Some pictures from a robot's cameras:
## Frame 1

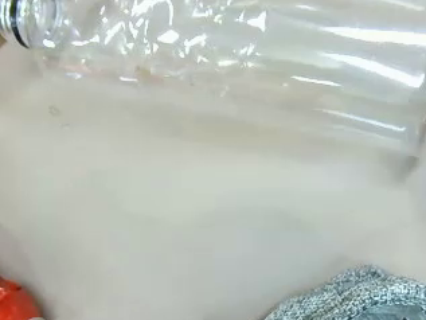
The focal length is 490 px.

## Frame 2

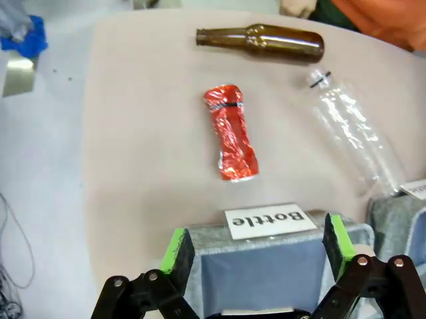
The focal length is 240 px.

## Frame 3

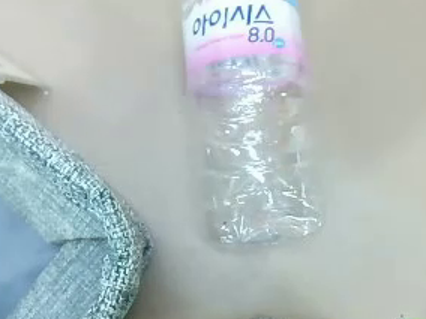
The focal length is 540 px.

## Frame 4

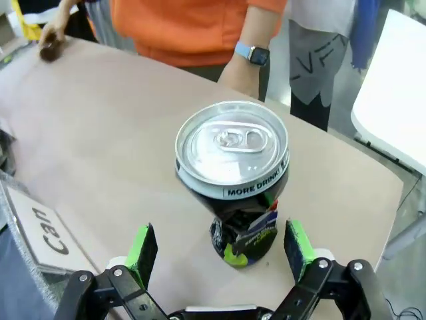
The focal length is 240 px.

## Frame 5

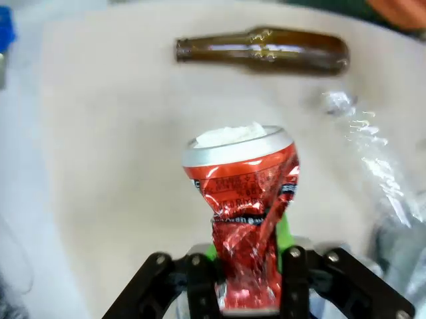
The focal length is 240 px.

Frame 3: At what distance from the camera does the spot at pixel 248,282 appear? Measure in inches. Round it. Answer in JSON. {"result_in": 10}
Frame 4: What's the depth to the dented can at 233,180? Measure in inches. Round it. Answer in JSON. {"result_in": 4}
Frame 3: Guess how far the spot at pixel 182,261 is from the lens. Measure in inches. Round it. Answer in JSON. {"result_in": 10}
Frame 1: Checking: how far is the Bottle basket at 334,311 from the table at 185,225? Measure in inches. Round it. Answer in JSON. {"result_in": 4}
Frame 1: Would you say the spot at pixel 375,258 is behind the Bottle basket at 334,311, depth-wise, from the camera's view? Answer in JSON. {"result": true}
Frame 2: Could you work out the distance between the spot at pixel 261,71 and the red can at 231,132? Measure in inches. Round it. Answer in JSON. {"result_in": 5}
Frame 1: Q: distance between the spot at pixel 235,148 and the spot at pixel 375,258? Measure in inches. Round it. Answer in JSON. {"result_in": 4}
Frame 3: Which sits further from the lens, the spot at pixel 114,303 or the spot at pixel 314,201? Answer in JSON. {"result": "spot at pixel 314,201"}
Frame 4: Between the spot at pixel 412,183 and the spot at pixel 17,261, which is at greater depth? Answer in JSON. {"result": "spot at pixel 412,183"}
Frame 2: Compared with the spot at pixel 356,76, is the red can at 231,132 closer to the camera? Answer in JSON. {"result": true}
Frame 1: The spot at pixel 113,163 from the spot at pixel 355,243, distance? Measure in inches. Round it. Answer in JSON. {"result_in": 5}
